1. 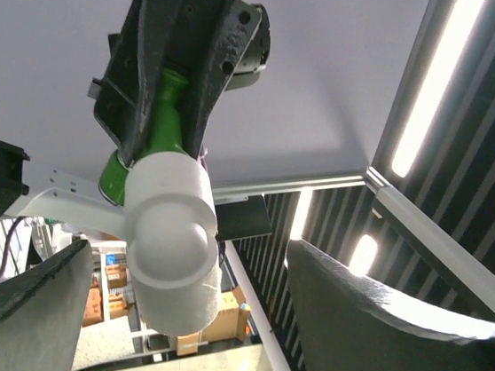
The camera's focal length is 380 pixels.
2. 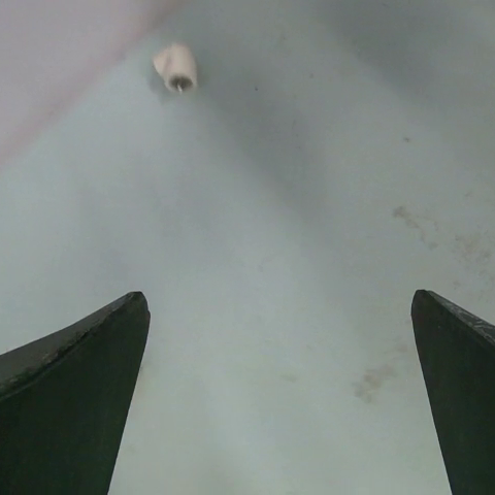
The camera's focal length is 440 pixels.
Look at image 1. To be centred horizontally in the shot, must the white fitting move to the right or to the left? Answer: right
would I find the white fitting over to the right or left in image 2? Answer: left
